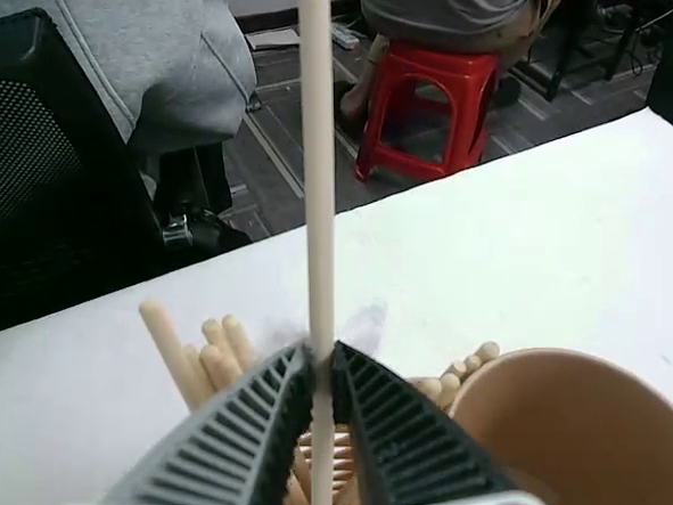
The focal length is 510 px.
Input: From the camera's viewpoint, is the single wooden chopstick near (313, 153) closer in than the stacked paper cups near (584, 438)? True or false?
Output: true
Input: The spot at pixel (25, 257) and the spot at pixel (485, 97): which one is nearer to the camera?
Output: the spot at pixel (25, 257)
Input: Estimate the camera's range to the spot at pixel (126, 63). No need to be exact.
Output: roughly 19 inches
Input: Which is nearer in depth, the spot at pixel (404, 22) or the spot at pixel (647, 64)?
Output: the spot at pixel (404, 22)
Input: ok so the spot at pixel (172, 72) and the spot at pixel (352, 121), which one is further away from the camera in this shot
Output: the spot at pixel (352, 121)
